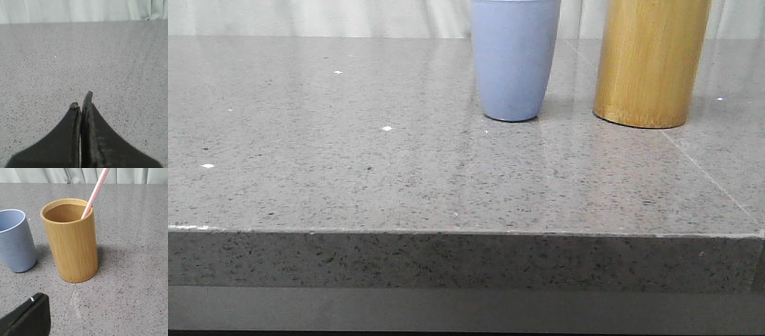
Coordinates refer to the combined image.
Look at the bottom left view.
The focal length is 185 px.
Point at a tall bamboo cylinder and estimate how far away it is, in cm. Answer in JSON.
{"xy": [72, 241], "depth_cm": 28.3}
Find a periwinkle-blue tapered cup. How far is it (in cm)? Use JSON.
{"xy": [10, 240], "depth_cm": 31.0}
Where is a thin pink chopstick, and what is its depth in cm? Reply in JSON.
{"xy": [96, 192], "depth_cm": 28.5}
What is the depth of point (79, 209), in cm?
32.3
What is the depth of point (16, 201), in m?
0.62
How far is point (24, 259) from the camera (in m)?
0.35
